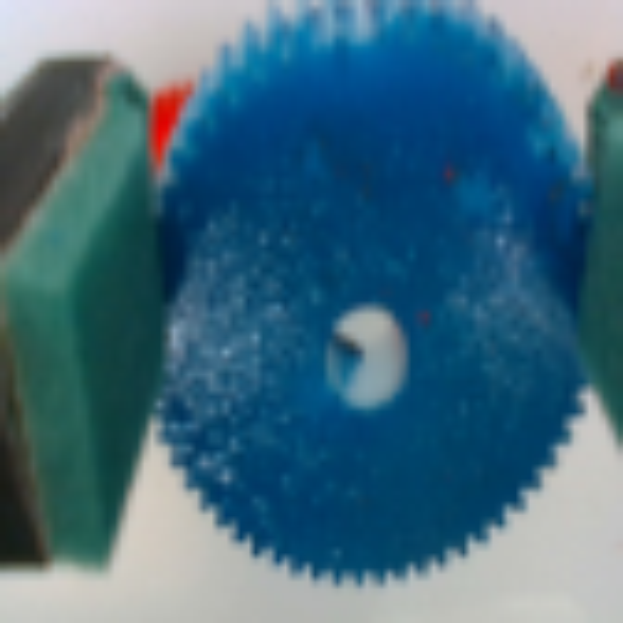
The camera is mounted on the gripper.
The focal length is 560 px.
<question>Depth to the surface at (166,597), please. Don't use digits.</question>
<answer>forty centimetres</answer>
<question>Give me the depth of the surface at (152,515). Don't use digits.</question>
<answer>thirty-seven centimetres</answer>
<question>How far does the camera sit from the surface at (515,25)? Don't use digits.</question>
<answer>thirty-two centimetres</answer>
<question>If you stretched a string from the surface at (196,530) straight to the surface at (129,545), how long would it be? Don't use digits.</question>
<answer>five centimetres</answer>
